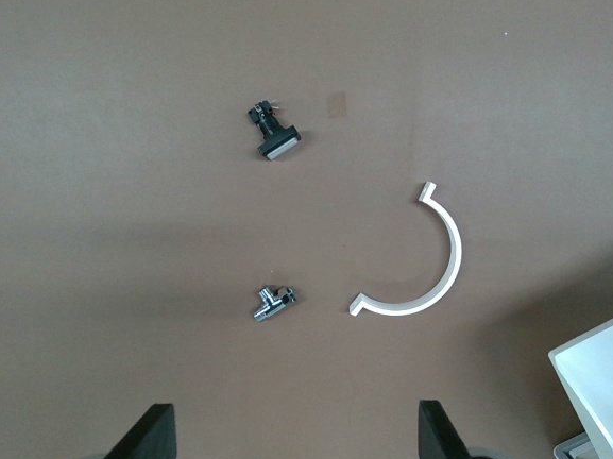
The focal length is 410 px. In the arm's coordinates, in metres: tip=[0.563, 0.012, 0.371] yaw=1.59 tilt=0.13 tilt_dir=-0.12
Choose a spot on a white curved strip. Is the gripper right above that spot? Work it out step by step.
White curved strip: pixel (362, 303)
Where the gripper would land: (322, 241)
Error right in the picture: about 0.050 m
Error up in the picture: about -0.079 m
Picture right, in the arm's axes = (cos(yaw), sin(yaw)) = (cos(1.59), sin(1.59)) = (-0.019, 1.000)
Picture up, in the arm's axes = (-sin(yaw), cos(yaw)) = (-1.000, -0.019)
Move = error right * picture right + error up * picture up = 0.050 * (-0.019, 1.000) + (-0.079) * (-1.000, -0.019) = (0.078, 0.052) m
New position = tip + move = (0.563, 0.012) + (0.078, 0.052) = (0.641, 0.064) m
Distance to move = sqrt(0.078^2 + 0.052^2) = 0.094 m
Lined up (within 0.02 m)? 0.094 >= 0.02, so no
